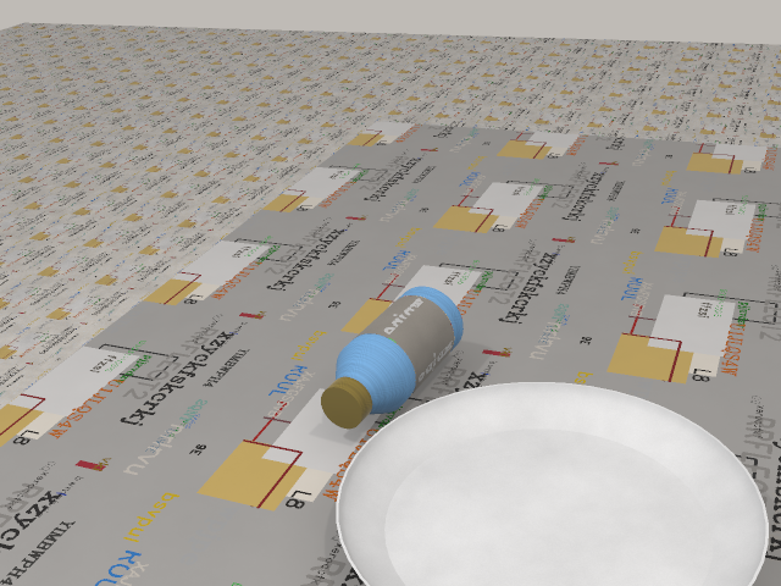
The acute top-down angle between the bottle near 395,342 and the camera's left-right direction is 61 deg.
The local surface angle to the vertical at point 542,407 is 56 deg.
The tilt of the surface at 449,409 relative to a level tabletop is 43 deg.
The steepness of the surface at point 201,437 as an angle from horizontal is 0 deg.
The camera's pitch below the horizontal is 27 deg.
